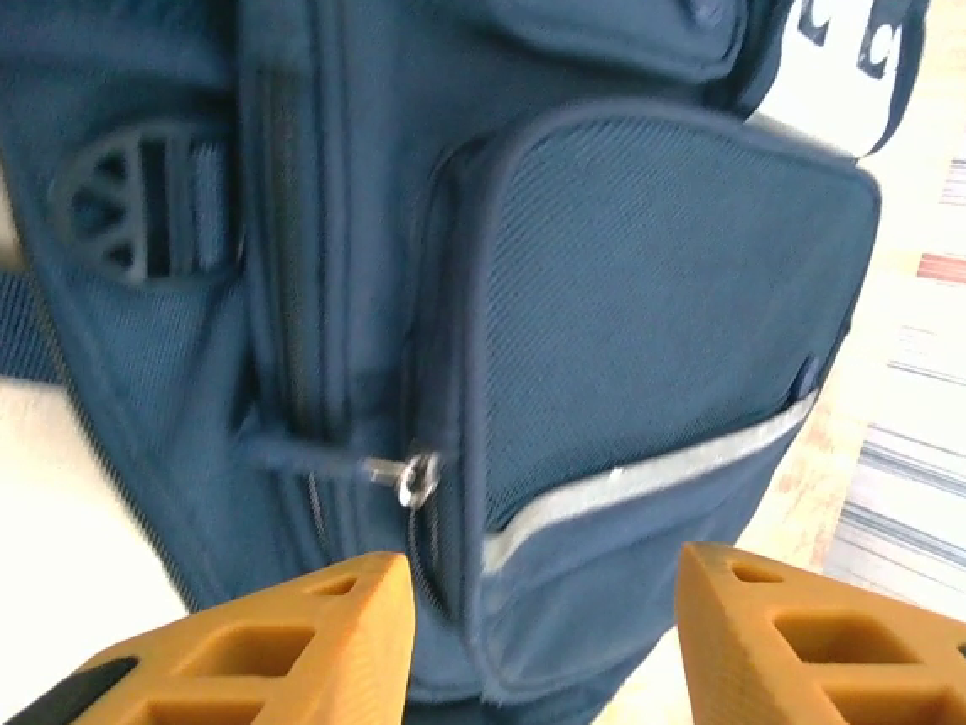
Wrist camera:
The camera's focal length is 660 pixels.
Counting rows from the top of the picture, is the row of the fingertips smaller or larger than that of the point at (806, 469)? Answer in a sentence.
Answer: The row number is larger for the fingertips.
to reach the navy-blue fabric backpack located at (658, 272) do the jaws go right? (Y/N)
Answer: Y
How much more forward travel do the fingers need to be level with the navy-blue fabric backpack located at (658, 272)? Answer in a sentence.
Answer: Projected onto the approach axis, the distance from the fingertips to the navy-blue fabric backpack located at (658, 272) comes to 4.1 in.
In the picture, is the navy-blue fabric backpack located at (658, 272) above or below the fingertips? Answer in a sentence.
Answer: The navy-blue fabric backpack located at (658, 272) appears above the fingertips in the picture.
